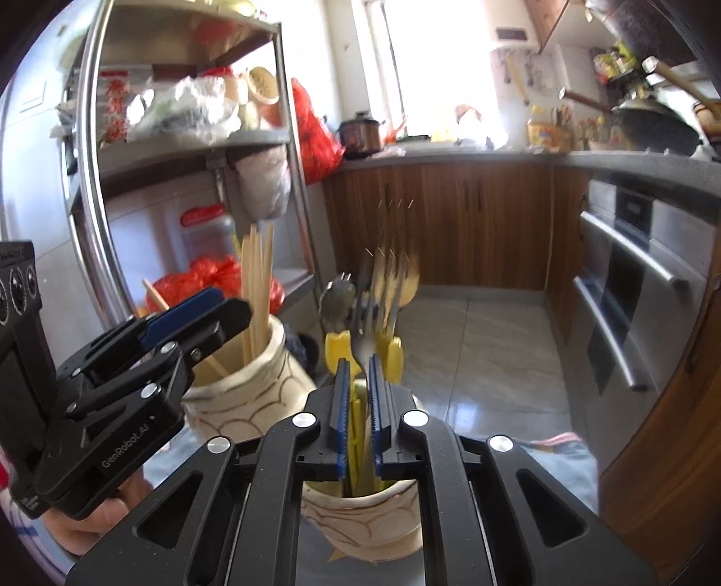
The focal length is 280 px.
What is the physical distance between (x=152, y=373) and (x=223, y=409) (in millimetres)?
51

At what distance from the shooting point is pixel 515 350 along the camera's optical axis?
3.391ft

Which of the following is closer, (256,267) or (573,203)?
(256,267)

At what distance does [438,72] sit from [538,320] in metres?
1.688

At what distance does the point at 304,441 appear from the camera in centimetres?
7.1

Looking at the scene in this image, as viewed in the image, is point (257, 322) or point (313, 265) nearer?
point (257, 322)

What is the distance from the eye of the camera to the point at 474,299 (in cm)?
142.6

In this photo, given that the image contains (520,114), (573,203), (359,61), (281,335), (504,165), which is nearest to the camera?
(281,335)

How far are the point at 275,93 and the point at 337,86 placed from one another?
0.837m

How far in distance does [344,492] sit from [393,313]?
9.0 cm

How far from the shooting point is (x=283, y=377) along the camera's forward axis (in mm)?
150

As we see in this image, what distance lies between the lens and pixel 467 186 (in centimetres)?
117.3

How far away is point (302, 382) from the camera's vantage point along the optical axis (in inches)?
6.52

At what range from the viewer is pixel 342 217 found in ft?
4.990

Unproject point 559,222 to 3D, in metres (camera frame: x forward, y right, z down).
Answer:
(0.957, 0.867, -0.334)

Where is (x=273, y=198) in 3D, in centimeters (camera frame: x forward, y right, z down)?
(90.4, -30.8, -35.2)

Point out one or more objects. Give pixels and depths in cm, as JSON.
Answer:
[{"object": "blurred fork", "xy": [383, 289], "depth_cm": 13.7}]

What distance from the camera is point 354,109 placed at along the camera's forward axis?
5.080 ft
